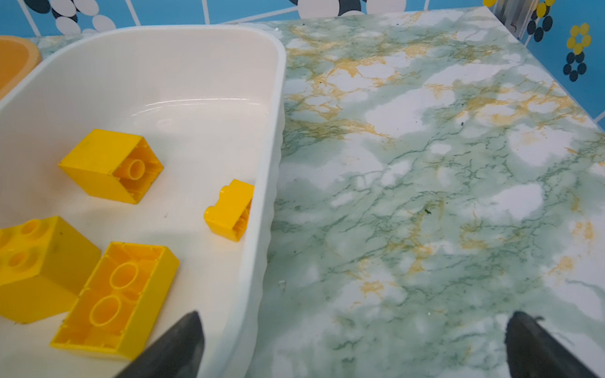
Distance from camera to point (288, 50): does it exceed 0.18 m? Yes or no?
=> Yes
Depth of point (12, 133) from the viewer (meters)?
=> Approx. 0.207 m
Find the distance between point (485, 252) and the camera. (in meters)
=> Approx. 0.185 m
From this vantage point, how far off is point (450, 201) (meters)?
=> Approx. 0.208 m
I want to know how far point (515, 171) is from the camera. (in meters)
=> Approx. 0.214 m
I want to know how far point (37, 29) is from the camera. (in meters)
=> Approx. 0.425 m
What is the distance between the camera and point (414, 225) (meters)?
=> Approx. 0.202 m
